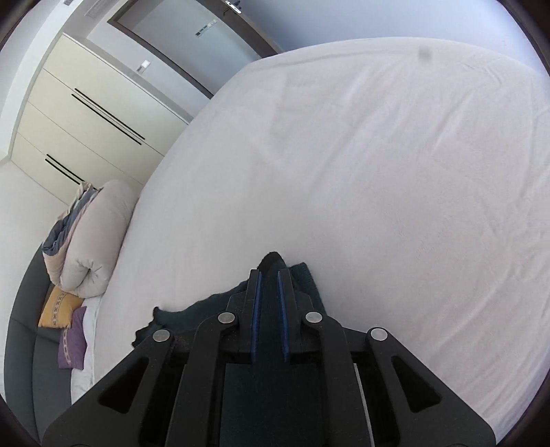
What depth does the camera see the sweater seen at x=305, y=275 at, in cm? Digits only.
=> 12.9
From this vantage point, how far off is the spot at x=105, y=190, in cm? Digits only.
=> 111.2
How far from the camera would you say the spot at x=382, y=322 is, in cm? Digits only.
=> 8.7
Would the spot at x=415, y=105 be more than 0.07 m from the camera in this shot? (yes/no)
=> yes
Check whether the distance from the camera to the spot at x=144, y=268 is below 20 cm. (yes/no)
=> no
